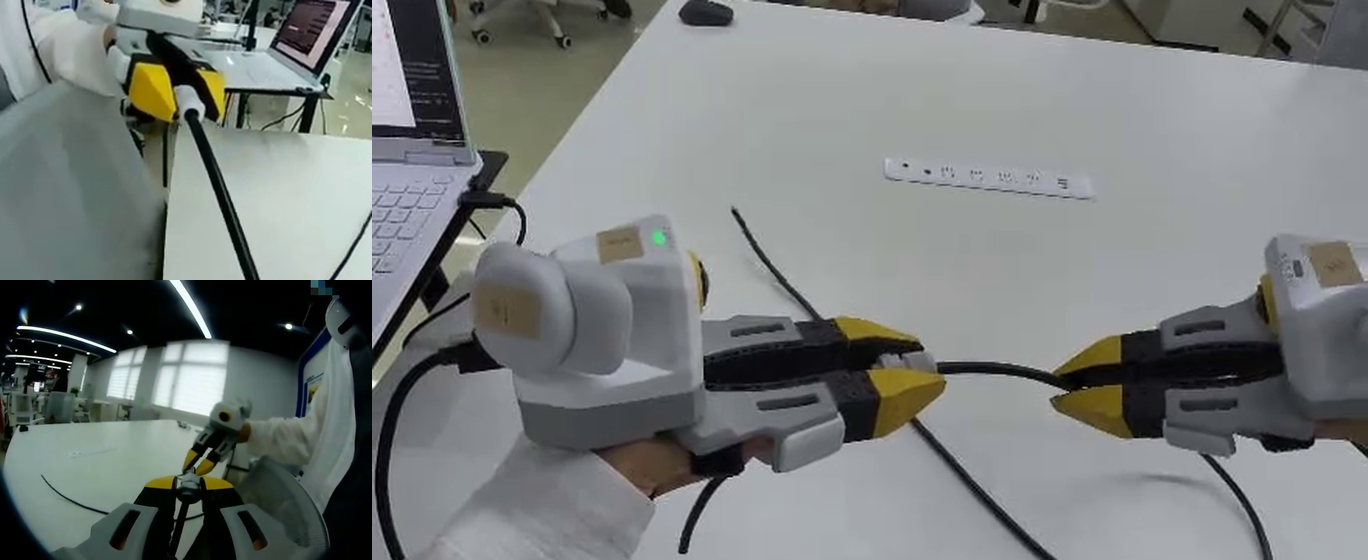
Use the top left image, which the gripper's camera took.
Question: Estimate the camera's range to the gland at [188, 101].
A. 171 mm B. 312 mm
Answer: A

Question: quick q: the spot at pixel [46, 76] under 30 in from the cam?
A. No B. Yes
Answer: B

